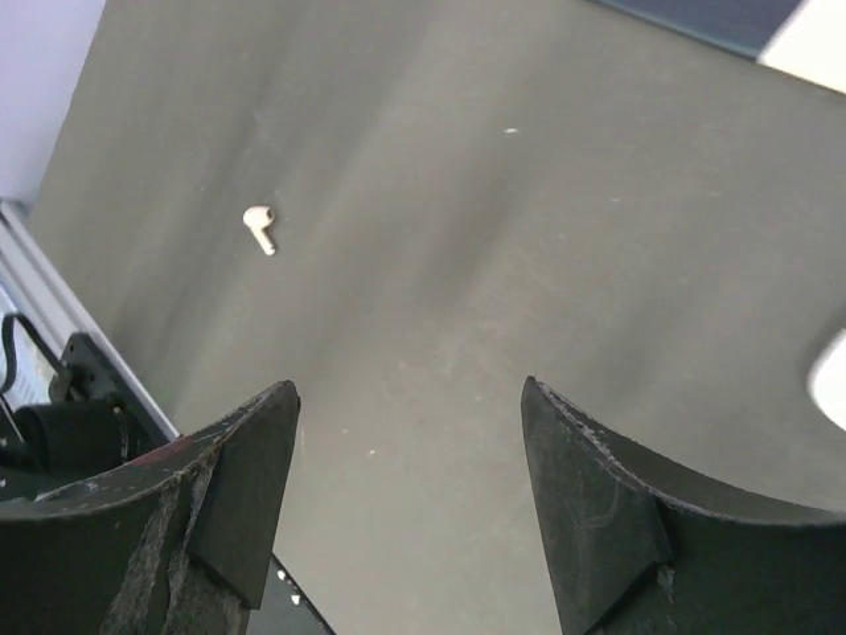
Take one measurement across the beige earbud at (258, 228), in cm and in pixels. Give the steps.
Physical size ≈ 2.5 cm
Edge pixels: (257, 206), (260, 246)
Size in pixels = √((260 − 257)² + (246 − 206)²) = 40 px
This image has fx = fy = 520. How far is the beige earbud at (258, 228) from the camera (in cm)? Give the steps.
Depth = focal length × physical size / size in pixels = 520 × 2.5 / 40 = 32.5 cm
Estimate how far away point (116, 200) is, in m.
0.42
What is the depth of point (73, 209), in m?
0.46
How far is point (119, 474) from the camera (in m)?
0.08
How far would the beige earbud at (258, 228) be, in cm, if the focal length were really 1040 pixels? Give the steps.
Depth = focal length × physical size / size in pixels = 1040 × 2.5 / 40 = 65.0 cm
